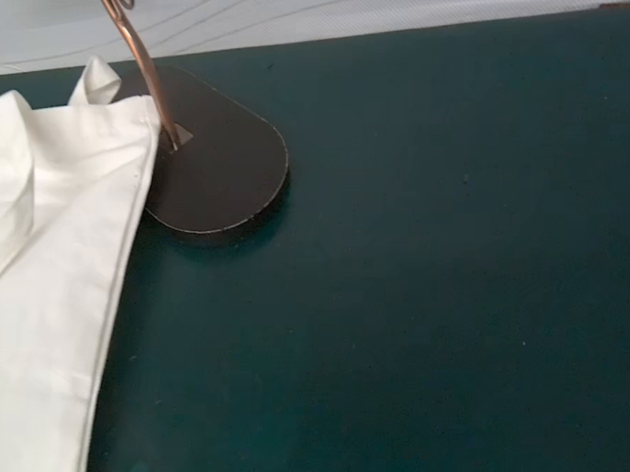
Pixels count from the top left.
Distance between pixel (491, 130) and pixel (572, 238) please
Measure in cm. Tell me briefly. Looks like 10.3 centimetres.
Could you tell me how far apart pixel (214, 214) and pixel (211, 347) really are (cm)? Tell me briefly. Approximately 9.8 centimetres.
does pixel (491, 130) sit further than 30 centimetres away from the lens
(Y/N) Y
